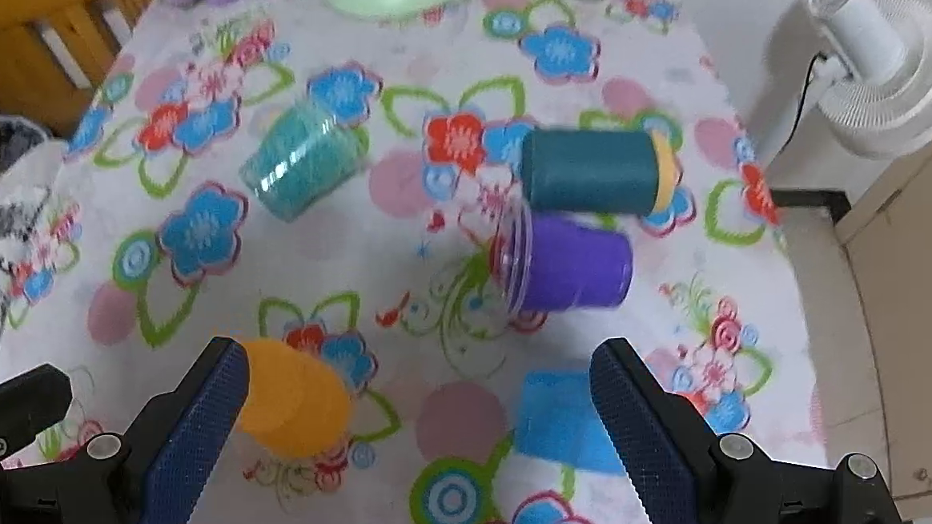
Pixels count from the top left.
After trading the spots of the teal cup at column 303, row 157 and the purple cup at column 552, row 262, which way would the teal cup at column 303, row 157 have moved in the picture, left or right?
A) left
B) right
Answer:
B
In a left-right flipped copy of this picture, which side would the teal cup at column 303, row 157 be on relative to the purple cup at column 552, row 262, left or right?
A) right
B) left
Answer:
A
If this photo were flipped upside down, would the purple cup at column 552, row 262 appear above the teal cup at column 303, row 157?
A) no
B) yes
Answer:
B
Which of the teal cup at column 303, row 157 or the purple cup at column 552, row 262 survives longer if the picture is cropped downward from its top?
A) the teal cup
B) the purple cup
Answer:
B
